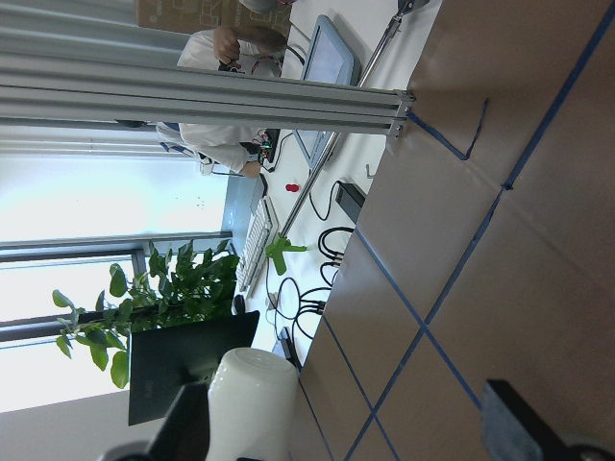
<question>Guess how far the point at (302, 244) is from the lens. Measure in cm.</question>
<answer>121.6 centimeters</answer>
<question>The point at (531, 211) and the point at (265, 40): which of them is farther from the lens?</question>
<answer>the point at (265, 40)</answer>
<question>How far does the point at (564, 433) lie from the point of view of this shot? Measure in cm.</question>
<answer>47.5 centimeters</answer>
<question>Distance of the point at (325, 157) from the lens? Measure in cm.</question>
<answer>97.1 centimeters</answer>
